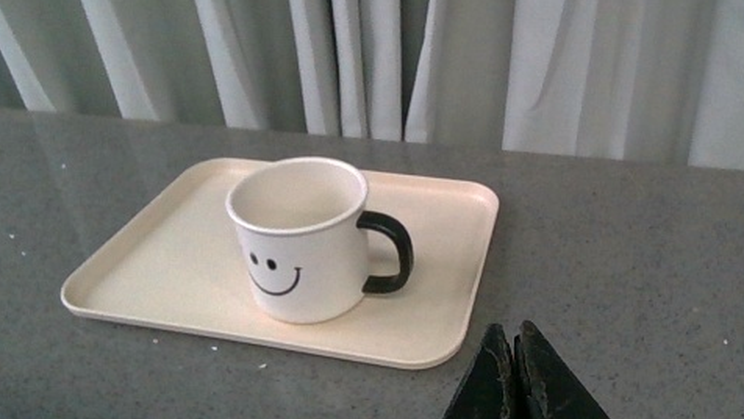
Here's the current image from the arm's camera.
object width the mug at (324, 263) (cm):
9
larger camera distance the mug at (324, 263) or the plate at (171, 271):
plate
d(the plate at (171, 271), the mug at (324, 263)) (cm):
17
